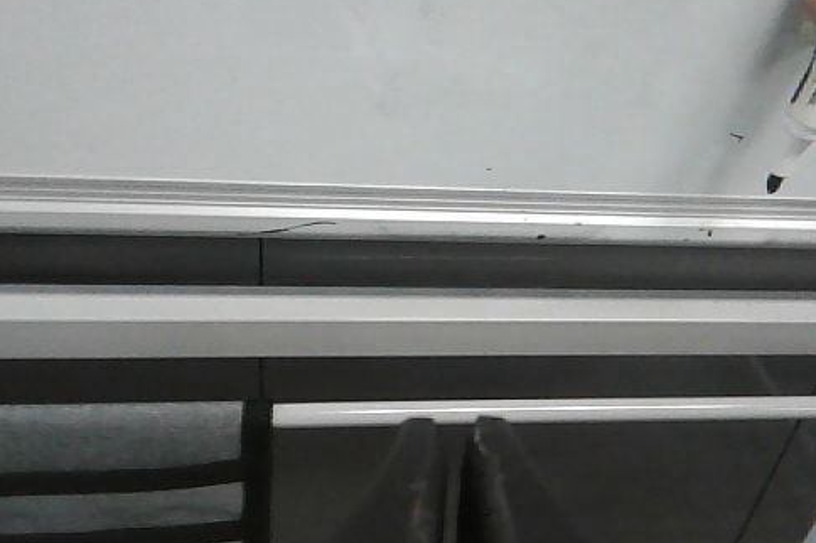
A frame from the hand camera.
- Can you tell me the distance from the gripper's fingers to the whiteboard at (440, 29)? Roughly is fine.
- ~16 centimetres
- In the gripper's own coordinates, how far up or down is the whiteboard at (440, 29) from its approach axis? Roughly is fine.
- 4 centimetres up
